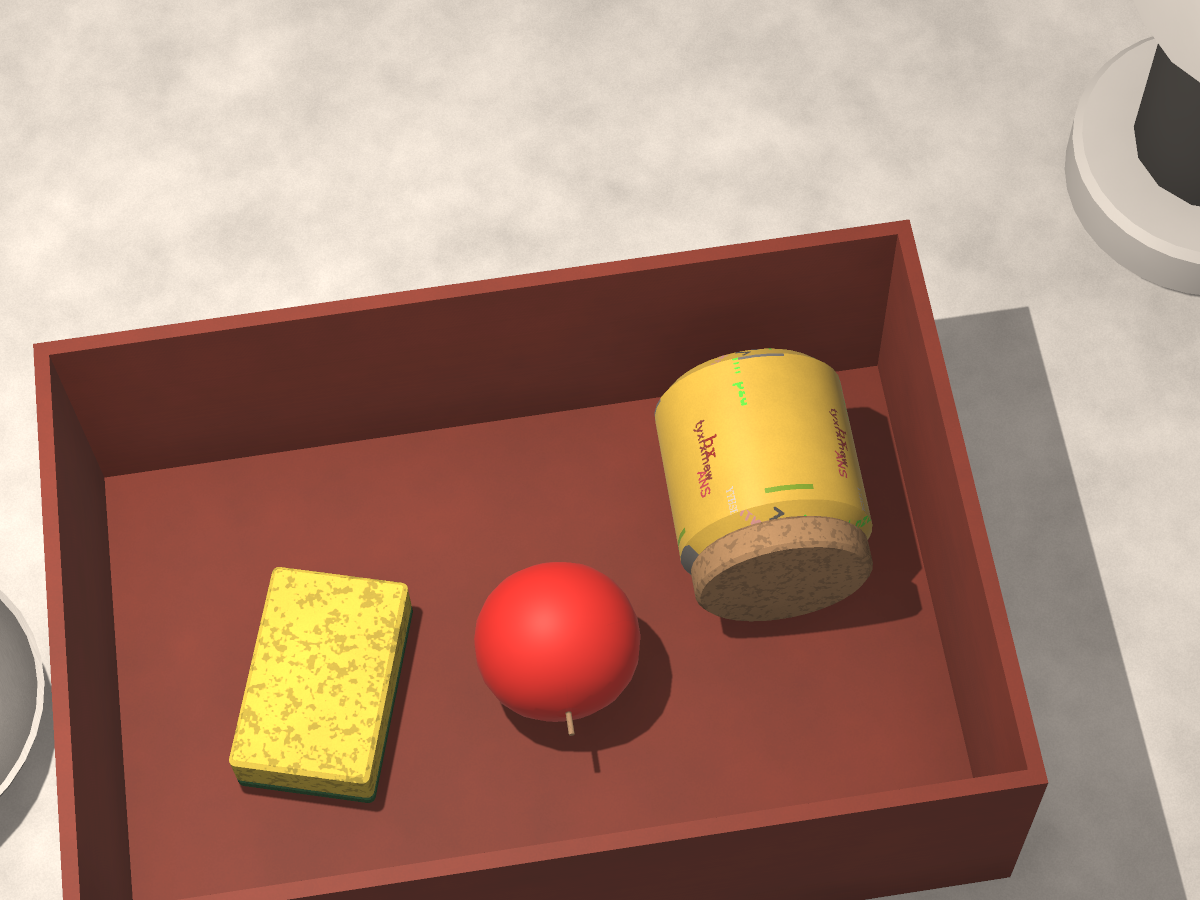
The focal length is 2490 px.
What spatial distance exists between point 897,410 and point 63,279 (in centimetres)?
41.0

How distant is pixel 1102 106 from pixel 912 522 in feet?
0.761

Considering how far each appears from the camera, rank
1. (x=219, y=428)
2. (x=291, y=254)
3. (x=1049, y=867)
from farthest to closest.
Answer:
(x=291, y=254) → (x=219, y=428) → (x=1049, y=867)

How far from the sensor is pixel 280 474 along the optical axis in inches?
45.68

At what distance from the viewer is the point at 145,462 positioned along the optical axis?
45.46 inches

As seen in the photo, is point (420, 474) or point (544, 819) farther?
point (420, 474)

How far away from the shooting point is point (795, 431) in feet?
3.512

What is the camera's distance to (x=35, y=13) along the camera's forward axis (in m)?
1.289

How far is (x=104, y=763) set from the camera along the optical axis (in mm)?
1047

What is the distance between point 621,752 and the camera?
1094 millimetres

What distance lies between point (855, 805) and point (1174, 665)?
0.730 feet

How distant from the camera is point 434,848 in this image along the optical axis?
1.076m

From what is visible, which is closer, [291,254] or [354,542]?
[354,542]

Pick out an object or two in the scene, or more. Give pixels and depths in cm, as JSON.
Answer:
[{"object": "jar", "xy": [764, 485], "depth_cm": 105.7}]

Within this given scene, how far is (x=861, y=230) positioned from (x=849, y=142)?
175mm

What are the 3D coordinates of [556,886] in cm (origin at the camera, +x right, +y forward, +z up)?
(-1.7, 98.2, -17.2)

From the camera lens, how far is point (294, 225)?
122.6cm

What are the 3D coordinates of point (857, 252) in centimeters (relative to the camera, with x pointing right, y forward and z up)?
(11.2, 108.4, 8.6)
